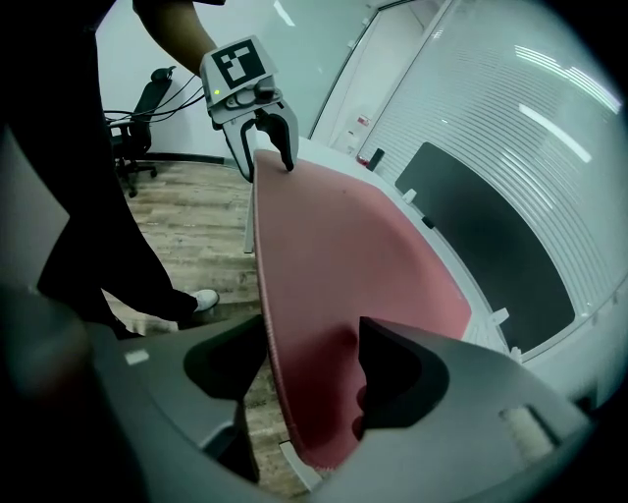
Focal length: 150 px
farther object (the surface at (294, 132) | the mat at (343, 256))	surface at (294, 132)
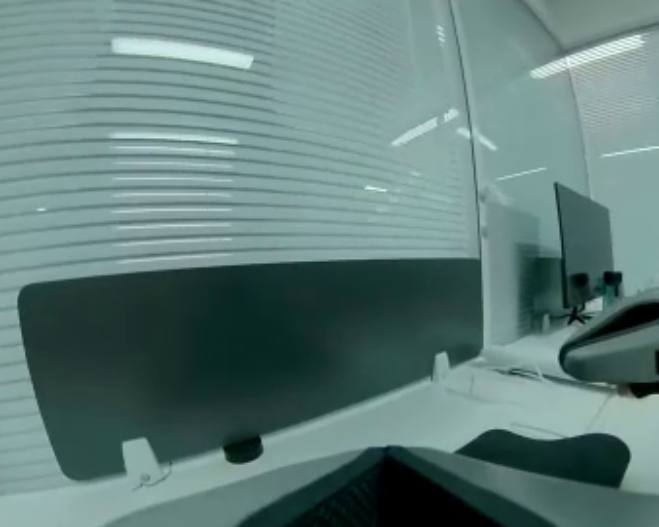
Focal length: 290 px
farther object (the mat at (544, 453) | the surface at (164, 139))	surface at (164, 139)
